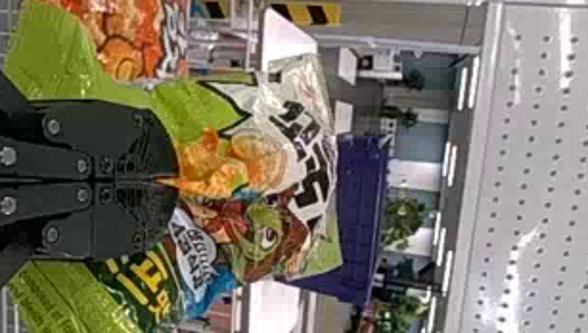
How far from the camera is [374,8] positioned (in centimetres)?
214.7

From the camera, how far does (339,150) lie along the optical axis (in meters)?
1.28

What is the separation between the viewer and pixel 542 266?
40.5 centimetres

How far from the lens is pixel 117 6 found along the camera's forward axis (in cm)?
30.3

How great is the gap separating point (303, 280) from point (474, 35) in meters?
1.48

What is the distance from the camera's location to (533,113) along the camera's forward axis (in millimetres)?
394

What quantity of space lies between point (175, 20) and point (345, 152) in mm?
930

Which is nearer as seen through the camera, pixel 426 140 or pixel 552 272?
pixel 552 272

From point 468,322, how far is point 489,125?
0.21 m

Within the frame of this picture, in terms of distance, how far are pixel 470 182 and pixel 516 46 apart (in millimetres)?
140

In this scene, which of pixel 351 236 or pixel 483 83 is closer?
pixel 483 83

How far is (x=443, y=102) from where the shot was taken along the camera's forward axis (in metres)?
9.97

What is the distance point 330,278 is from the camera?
4.381ft

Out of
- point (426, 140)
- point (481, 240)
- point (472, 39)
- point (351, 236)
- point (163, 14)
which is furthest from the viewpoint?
point (426, 140)

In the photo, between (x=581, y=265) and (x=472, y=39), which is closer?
(x=581, y=265)

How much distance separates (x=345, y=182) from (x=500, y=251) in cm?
87.9

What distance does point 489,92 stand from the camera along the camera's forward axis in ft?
1.32

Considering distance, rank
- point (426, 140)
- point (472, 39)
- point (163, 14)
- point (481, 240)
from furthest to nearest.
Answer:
point (426, 140)
point (472, 39)
point (481, 240)
point (163, 14)

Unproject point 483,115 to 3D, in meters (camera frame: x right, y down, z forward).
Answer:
(0.190, -0.051, 0.406)

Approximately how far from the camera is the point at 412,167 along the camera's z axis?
9.36 meters

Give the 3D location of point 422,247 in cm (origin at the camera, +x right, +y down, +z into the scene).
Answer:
(261.2, 165.3, 823.0)

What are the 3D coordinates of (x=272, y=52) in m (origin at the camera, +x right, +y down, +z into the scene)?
(-0.058, -0.329, 1.214)

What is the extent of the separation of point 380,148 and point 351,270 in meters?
0.40
